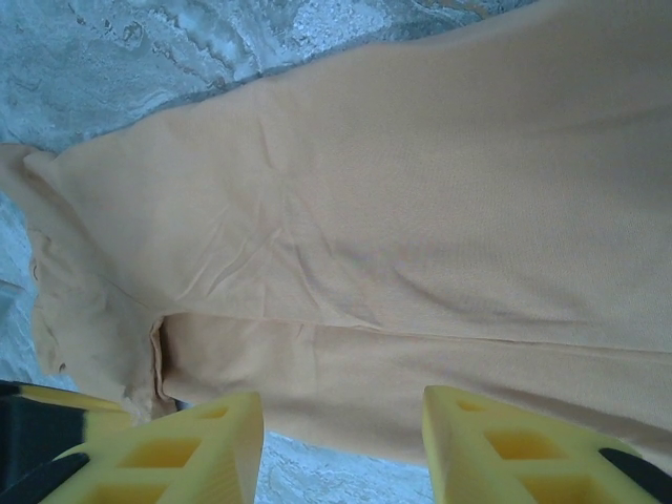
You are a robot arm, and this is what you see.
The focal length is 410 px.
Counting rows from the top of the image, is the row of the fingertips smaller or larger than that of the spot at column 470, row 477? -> Smaller.
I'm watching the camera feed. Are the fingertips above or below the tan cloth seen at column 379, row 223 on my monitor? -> Below.
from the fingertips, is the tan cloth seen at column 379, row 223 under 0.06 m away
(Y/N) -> N.
